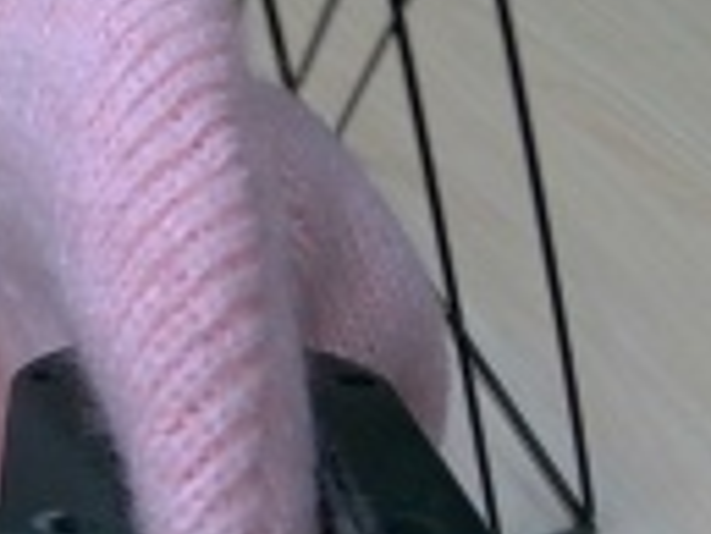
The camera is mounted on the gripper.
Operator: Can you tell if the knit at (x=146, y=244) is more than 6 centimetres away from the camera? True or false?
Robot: true
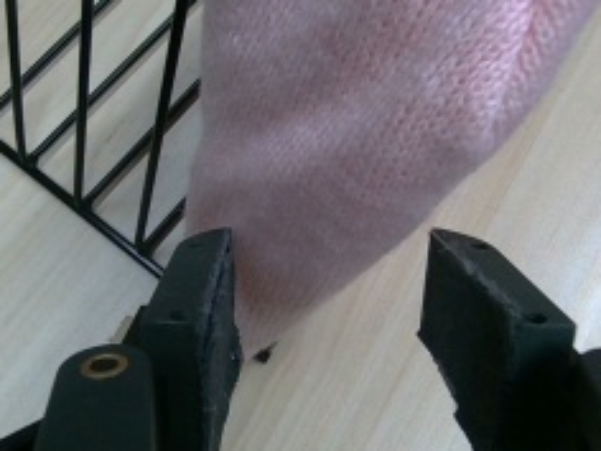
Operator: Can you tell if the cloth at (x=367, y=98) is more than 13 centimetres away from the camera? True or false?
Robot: false
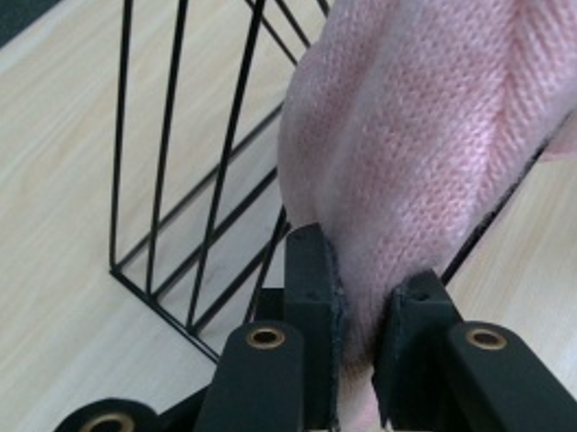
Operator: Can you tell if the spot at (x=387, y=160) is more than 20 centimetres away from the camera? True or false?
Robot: false
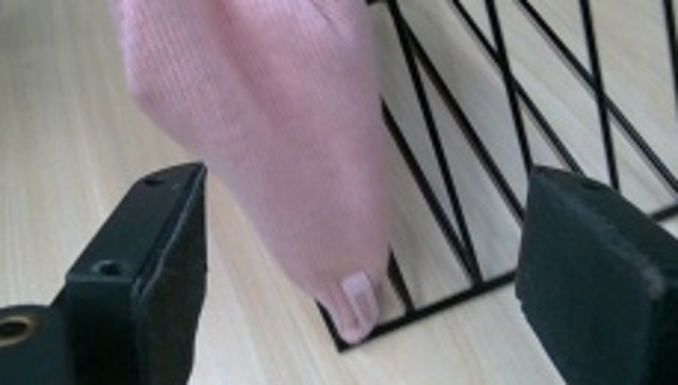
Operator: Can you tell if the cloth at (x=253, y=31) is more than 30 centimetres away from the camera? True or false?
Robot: false
